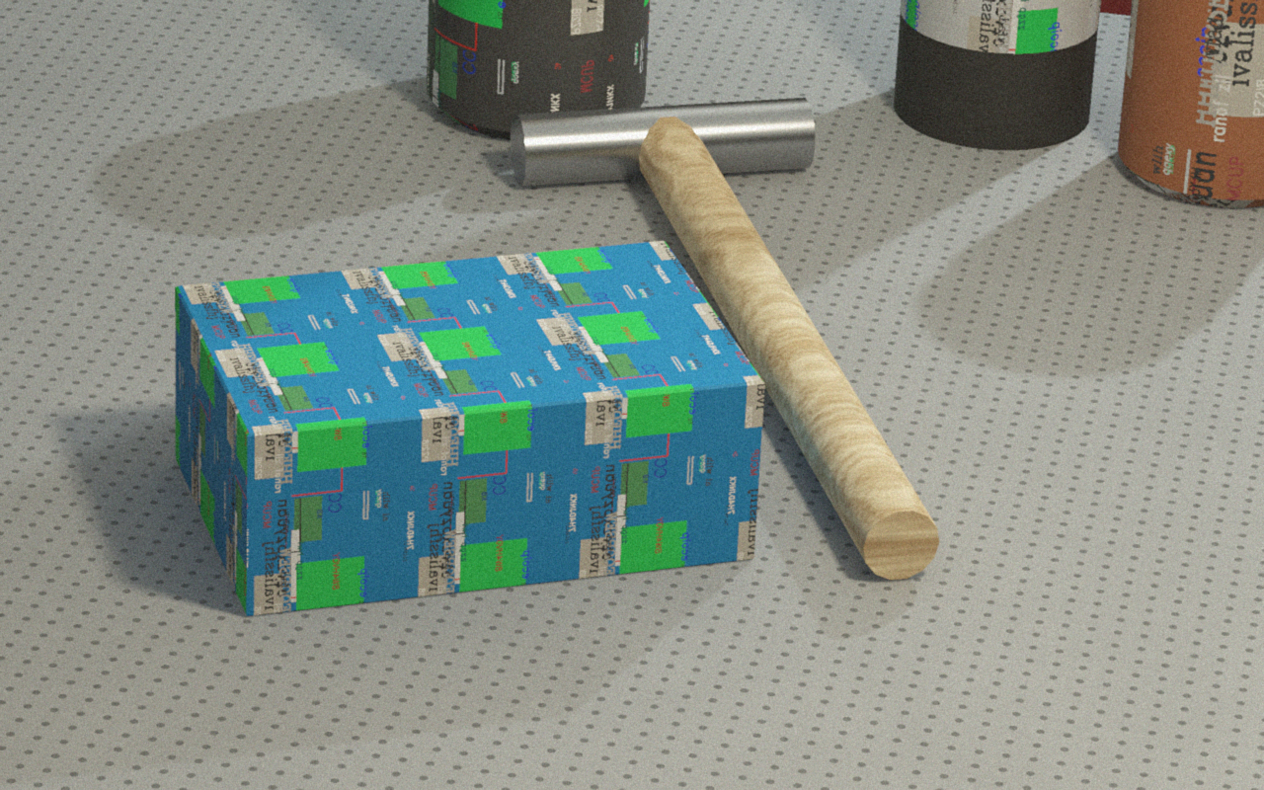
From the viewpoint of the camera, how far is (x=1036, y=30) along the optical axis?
175.0 cm

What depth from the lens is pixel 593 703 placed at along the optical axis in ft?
4.59

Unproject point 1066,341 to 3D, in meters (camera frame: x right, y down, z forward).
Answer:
(0.151, -0.019, 1.629)

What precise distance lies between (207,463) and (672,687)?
0.17 meters

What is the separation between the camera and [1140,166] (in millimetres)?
1739

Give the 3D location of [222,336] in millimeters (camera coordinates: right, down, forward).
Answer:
(-128, -18, 1463)

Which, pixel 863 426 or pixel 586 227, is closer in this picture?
pixel 863 426

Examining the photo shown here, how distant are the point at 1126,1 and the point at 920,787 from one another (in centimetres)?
249.1

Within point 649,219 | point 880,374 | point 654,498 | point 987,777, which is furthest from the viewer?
point 649,219

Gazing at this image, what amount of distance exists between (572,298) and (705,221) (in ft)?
0.53

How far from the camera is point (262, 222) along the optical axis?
5.535 ft

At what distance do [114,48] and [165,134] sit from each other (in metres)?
0.08

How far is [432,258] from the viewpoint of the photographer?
1667 mm

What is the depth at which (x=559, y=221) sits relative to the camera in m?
1.70

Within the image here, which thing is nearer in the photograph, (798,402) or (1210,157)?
(798,402)

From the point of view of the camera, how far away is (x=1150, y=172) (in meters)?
1.74

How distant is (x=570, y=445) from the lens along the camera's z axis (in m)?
1.44

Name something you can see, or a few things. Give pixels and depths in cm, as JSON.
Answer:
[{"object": "hammer", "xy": [747, 284], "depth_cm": 160.3}]
